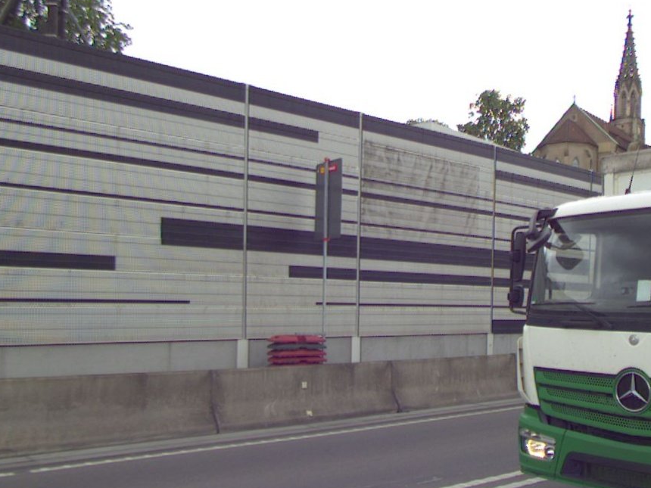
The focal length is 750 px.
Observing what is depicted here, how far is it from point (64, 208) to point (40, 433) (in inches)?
124

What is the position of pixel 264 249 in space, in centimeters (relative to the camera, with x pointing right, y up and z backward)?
(-100, -10, -1254)

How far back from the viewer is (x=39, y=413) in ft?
28.9

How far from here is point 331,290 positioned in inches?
529

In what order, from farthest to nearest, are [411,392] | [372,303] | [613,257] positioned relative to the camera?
[372,303] → [411,392] → [613,257]

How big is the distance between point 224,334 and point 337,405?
2.12m

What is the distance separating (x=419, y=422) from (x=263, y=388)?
7.66ft

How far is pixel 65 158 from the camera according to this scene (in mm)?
10549

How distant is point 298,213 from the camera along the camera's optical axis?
13028 millimetres

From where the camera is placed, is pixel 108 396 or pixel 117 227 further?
pixel 117 227

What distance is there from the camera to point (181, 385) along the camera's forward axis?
10.0m

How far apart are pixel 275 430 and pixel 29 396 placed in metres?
3.19

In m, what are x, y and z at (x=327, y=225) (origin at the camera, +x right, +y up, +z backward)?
(0.05, 0.28, -12.57)

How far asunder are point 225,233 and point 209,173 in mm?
920

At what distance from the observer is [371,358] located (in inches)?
553

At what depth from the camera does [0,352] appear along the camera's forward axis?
391 inches

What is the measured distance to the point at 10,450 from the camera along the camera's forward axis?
27.6 ft

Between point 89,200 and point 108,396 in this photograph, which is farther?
point 89,200

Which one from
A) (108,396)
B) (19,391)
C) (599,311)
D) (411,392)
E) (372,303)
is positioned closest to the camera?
(599,311)

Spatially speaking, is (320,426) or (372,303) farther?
(372,303)

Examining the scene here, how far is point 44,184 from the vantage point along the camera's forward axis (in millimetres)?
10377

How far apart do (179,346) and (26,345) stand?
2.27 m

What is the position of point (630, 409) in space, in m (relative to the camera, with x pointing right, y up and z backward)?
(2.32, -1.21, -5.53)
